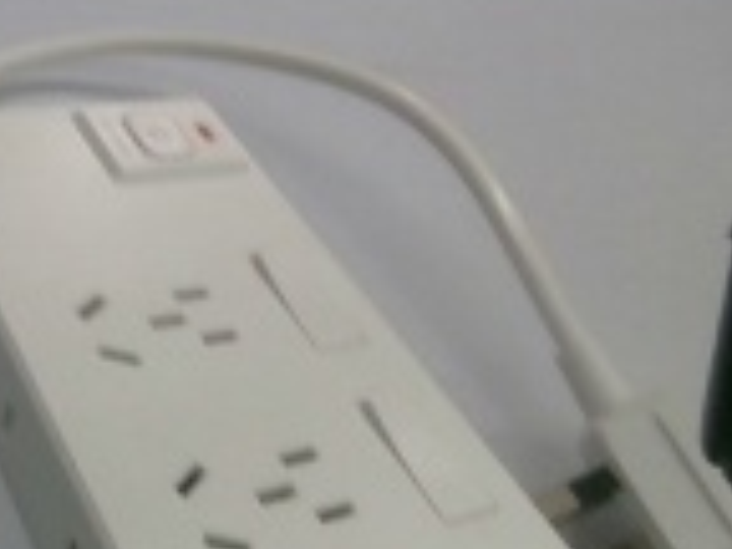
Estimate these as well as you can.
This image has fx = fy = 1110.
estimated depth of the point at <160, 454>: 197 millimeters
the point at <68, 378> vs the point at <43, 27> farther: the point at <43, 27>
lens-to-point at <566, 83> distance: 443 millimeters
